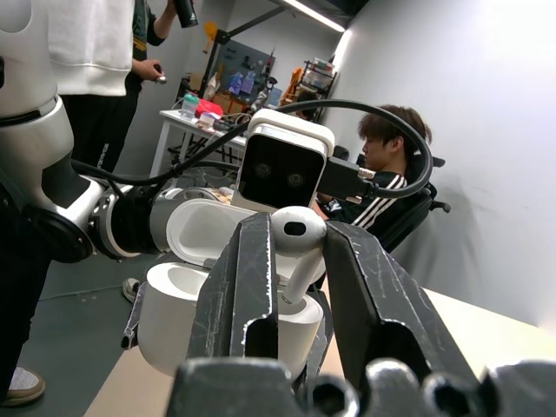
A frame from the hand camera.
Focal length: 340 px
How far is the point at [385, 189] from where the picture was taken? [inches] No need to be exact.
7 inches
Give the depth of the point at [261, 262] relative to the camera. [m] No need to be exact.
0.07 metres
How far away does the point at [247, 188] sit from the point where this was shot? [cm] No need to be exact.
18 centimetres
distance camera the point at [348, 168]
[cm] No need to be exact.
18 centimetres
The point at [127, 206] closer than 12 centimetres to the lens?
no
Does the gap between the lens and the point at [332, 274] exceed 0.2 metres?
no
